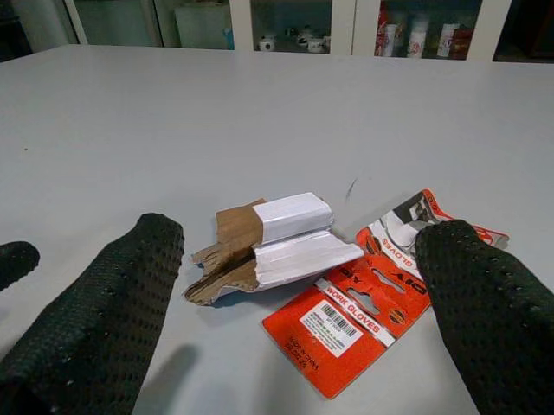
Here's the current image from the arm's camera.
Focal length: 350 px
Question: Depth to the red glove wrapper at pixel column 358, row 316, please.
Answer: Its depth is about 19.6 centimetres.

Question: depth from camera for the spot at pixel column 302, row 394
Answer: The spot at pixel column 302, row 394 sits about 16.5 centimetres away.

Question: How far does the spot at pixel column 327, row 165 lie from the point of view of this shot?
Answer: Close to 32.2 centimetres.

